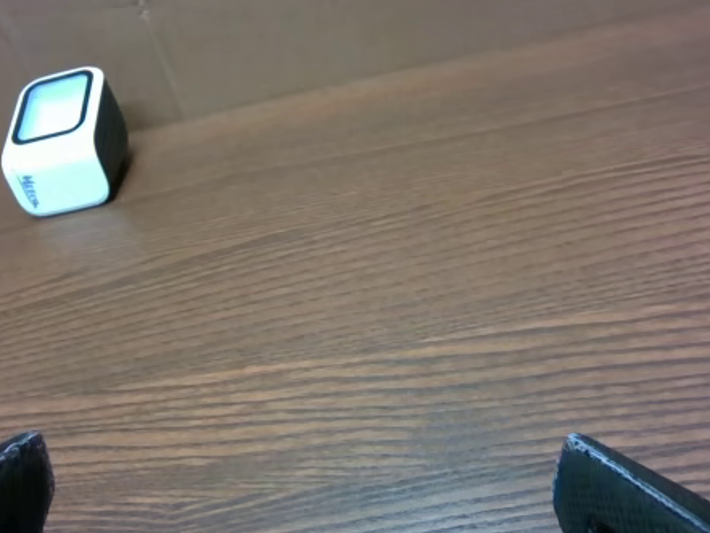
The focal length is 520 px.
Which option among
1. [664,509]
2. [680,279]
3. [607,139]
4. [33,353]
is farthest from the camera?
[607,139]

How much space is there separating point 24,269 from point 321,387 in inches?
11.30

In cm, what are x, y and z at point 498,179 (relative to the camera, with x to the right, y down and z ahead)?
(9.8, -6.0, 37.5)

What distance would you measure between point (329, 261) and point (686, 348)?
191 mm

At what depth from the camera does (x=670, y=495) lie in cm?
7.3

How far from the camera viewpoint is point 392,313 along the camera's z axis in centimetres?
29.3

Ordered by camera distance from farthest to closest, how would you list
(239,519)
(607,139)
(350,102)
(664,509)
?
(350,102) > (607,139) > (239,519) > (664,509)

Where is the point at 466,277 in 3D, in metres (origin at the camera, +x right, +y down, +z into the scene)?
(0.062, 0.006, 0.305)

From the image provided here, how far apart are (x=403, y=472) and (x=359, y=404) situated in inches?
1.55

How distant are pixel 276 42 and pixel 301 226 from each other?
0.872 feet

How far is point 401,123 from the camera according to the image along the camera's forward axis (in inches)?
18.39

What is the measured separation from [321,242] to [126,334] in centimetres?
13.9

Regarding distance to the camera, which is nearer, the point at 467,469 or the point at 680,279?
the point at 467,469

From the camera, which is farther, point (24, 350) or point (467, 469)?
point (24, 350)

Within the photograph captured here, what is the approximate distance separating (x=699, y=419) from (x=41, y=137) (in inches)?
19.44

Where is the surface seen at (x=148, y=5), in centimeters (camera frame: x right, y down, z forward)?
(-20.7, -26.2, 50.4)

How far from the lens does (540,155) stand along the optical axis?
38.9cm

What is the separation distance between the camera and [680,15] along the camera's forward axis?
533 mm

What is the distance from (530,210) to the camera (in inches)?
13.55

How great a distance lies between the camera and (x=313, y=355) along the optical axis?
279 mm

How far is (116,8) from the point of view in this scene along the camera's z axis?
1.651 ft

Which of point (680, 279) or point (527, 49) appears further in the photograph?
point (527, 49)

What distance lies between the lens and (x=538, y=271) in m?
0.301
